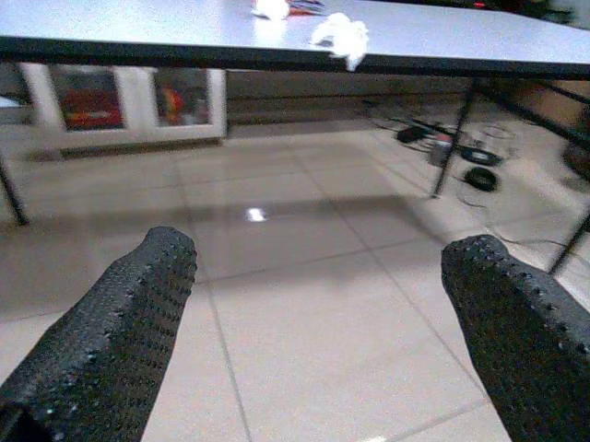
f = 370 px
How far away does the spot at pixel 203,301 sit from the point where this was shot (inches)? Roughly 39.0 inches from the viewpoint.
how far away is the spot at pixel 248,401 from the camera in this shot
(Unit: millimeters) I'd estimate 798 millimeters.
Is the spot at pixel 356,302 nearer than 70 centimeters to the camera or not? no
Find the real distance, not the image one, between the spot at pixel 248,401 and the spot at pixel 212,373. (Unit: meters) Somewhere around 0.104 meters.
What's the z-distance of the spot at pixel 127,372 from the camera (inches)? Roughly 2.6 inches.
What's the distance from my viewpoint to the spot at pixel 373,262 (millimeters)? 1165 millimeters.
